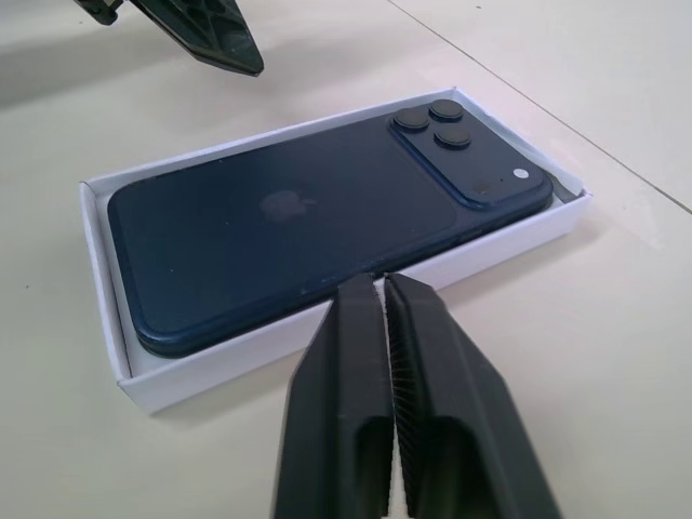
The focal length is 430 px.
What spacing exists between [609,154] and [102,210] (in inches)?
9.85

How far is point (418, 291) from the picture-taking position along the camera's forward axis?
0.273ft

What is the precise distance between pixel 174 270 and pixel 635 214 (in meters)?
0.202

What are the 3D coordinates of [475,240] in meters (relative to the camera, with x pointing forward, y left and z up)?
(0.159, -0.050, 0.007)

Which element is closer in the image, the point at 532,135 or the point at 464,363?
the point at 464,363

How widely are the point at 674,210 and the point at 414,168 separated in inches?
5.11

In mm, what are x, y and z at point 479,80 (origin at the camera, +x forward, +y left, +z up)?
(280, -92, 118)

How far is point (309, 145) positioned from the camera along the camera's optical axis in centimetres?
18.7

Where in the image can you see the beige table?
(606, 358)

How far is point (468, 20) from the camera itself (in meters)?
0.344

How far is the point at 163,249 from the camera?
0.144 m

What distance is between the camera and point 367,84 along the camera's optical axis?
0.268 metres

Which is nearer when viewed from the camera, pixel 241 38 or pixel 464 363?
pixel 464 363

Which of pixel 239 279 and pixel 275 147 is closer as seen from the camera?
pixel 239 279

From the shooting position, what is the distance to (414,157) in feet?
0.611

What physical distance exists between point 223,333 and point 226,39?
0.127 meters

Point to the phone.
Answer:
[314, 226]

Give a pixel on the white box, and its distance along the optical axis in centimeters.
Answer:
[104,292], 13.4 centimeters

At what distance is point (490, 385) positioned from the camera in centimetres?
6.4

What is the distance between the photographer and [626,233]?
189mm
